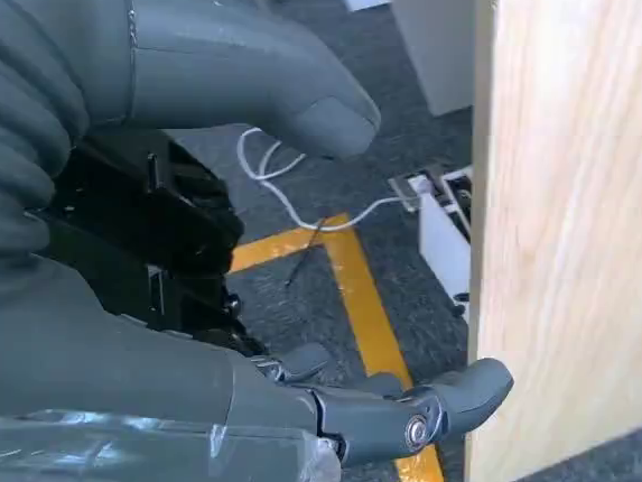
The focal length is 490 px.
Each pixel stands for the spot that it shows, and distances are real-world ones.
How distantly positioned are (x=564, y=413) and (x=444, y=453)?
226 mm

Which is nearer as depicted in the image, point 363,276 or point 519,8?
point 519,8

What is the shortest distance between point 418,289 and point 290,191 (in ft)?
1.237

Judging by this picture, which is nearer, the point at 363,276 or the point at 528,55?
the point at 528,55

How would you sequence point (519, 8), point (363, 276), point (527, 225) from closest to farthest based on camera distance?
point (519, 8)
point (527, 225)
point (363, 276)

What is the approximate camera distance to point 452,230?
736 millimetres

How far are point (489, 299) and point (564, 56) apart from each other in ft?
0.484

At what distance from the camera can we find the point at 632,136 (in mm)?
213

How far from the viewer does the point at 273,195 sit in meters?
1.057

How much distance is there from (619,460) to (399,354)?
334mm

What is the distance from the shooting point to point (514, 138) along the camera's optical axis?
197mm

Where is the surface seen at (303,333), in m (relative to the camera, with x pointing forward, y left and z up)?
(0.822, 0.027, -0.155)

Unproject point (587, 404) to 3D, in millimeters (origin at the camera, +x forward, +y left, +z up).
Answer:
(466, -275, -169)

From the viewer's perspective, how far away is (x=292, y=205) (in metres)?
1.030

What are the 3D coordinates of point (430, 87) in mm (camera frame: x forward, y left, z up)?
(1124, -261, 361)

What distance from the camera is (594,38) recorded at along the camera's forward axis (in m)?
0.172

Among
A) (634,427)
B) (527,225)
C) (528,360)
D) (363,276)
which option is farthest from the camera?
(363,276)

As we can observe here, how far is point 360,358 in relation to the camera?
2.529 ft

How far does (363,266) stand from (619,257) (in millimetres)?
613

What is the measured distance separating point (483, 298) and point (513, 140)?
0.111 m

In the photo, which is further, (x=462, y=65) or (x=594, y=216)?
(x=462, y=65)

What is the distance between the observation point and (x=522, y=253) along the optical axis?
0.256 m

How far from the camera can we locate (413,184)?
0.996m
